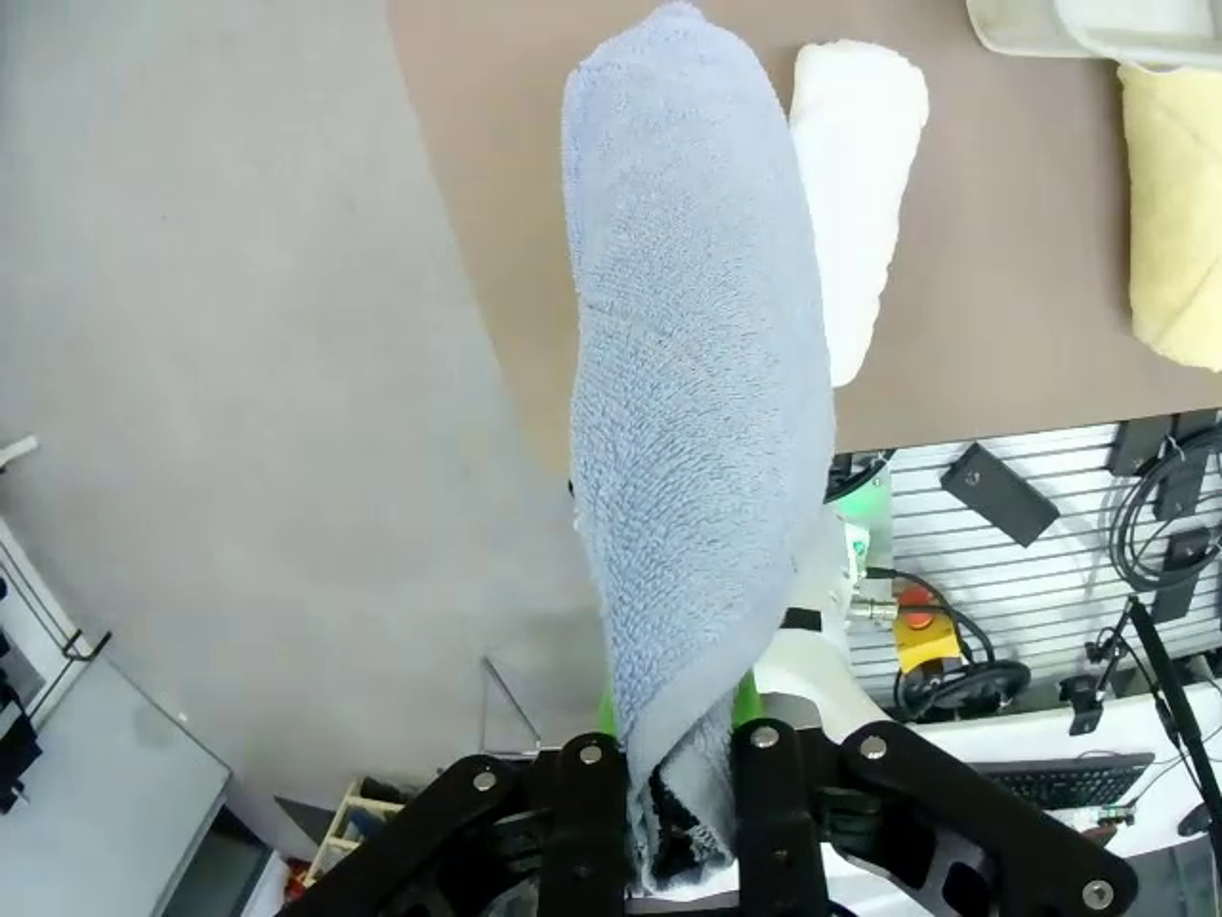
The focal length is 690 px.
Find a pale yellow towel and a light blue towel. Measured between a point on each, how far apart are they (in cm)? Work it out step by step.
Pale yellow towel: at (1186, 323), depth ≈ 34.2 cm
Light blue towel: at (701, 392), depth ≈ 13.5 cm
Gap across the image ≈ 38.1 cm
Depth gap = 34.2 − 13.5 = 20.7 cm
Distance = √(gap across the image² + depth gap²) = √(38.1² + 20.7²) = 43.4 cm
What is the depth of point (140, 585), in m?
2.39
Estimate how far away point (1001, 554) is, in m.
0.72
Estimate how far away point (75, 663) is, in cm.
272.0
